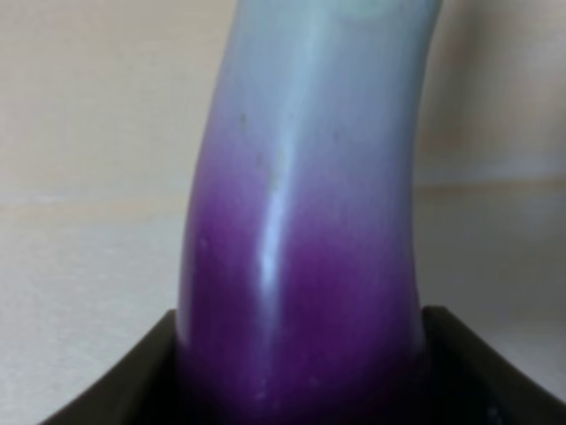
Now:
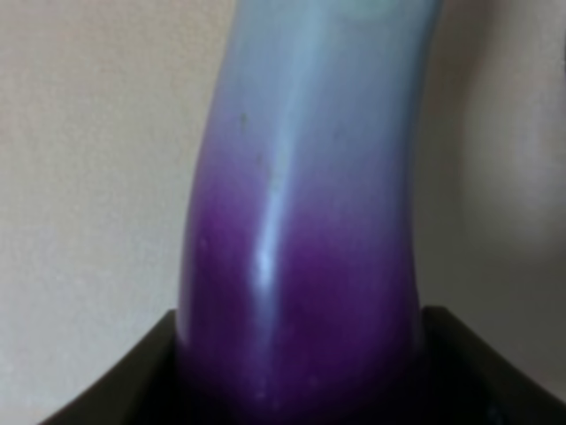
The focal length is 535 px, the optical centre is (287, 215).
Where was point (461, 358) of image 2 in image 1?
on the gripper
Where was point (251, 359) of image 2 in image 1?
moved
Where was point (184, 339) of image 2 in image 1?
on the gripper
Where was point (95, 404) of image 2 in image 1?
on the gripper
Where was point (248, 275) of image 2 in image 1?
moved
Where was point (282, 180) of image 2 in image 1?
moved
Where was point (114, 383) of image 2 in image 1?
on the gripper
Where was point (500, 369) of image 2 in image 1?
on the gripper
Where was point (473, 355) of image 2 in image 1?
on the gripper
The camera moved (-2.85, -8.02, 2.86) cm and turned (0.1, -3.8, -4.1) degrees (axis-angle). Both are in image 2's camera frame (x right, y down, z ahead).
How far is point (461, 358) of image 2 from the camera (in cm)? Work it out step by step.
Match in image 1: it moves with the camera, so can't triangulate
Depth ≈ 9.6 cm
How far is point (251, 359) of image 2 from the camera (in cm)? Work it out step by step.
Match in image 1: it moved, so can't triangulate
Depth ≈ 9.4 cm
